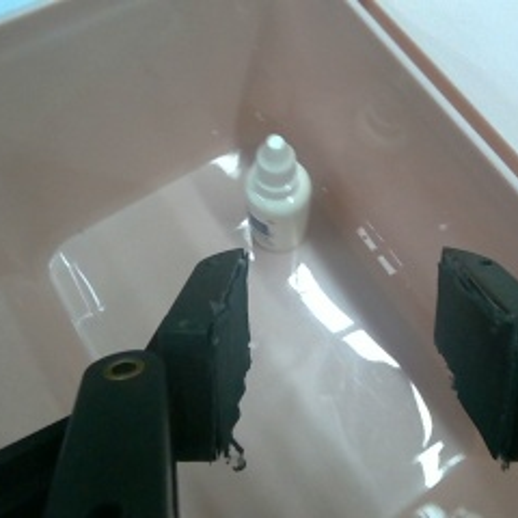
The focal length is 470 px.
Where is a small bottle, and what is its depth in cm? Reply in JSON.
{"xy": [279, 199], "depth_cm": 20.3}
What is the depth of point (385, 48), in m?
0.151
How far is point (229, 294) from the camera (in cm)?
8.3
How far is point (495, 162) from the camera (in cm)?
13.7
